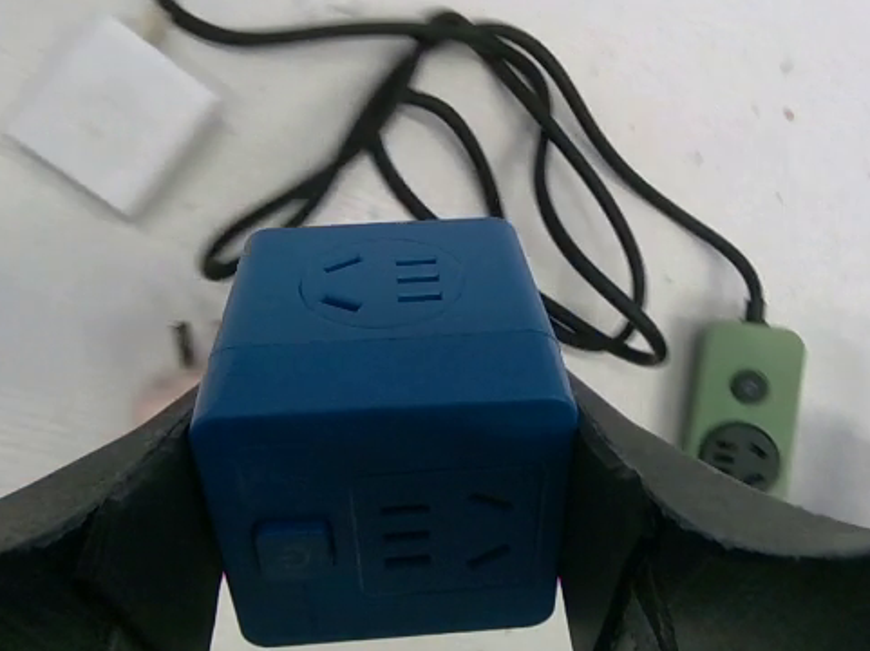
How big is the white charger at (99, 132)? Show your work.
True size ≈ 5.5 cm
Opposite edges: (66, 176), (161, 53)
Size in pixels = √((161 - 66)² + (176 - 53)²) = 155 px
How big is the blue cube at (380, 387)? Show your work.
True size ≈ 8.0 cm
Opposite edges: (368, 224), (399, 635)
Size in pixels = √((399 - 368)² + (635 - 224)²) = 412 px
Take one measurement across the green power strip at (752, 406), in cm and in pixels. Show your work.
True size ≈ 5.0 cm
Opposite edges: (692, 397), (796, 414)
Size in pixels = √((796 - 692)² + (414 - 397)²) = 105 px
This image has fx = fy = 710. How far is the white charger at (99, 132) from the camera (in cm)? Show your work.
Depth = focal length · true size / size in pixels = 710 · 5.5 / 155 = 25.2 cm
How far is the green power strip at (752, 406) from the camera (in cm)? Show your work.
Depth = focal length · true size / size in pixels = 710 · 5.0 / 105 = 33.8 cm
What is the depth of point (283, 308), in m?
0.13
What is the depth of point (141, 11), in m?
0.28
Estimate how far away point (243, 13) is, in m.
0.29
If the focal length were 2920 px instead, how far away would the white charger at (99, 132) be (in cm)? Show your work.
Depth = focal length · true size / size in pixels = 2920 · 5.5 / 155 = 103.6 cm
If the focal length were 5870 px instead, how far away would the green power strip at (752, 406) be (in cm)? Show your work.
Depth = focal length · true size / size in pixels = 5870 · 5.0 / 105 = 279.5 cm
